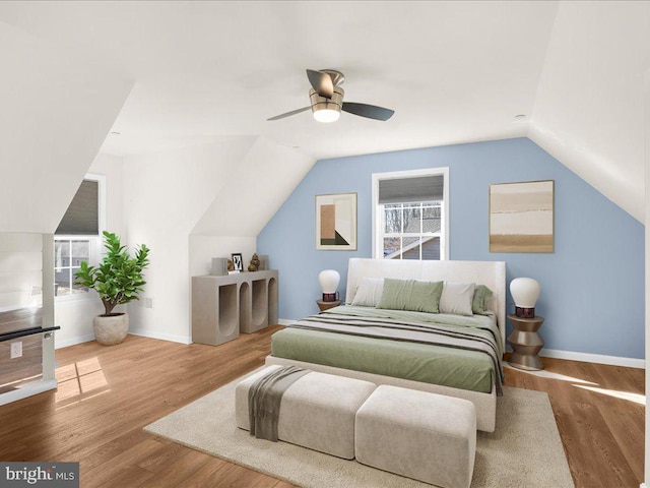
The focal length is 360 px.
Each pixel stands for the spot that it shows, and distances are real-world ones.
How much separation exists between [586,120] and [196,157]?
413 centimetres

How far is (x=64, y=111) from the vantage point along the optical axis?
2.79m

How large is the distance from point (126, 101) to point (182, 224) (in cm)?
194

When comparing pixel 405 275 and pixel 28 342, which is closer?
pixel 28 342

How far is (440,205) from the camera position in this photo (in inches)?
190

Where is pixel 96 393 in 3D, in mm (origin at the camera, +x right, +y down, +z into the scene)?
(-2018, 1326, 3213)

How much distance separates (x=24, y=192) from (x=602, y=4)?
162 inches

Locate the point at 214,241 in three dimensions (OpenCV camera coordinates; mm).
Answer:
(-1594, -37, 5254)

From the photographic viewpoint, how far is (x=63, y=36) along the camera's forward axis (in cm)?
220

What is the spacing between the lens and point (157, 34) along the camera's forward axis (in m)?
2.17

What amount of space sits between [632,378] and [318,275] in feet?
12.3

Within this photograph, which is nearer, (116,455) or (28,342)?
(116,455)

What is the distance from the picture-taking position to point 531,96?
3.07 m

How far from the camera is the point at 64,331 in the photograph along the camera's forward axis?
466cm

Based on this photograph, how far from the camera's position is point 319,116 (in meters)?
2.75

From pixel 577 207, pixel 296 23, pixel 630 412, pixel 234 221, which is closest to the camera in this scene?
pixel 296 23

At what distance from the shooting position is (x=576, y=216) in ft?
13.3

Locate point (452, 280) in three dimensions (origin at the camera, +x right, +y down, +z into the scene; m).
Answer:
(1.56, 0.44, 4.44)

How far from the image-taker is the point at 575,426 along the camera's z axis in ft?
8.70

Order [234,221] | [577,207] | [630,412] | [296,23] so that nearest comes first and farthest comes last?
[296,23]
[630,412]
[577,207]
[234,221]

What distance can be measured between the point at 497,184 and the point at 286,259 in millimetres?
3172

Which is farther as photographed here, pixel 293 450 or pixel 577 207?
pixel 577 207

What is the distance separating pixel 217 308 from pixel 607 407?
4.10 metres
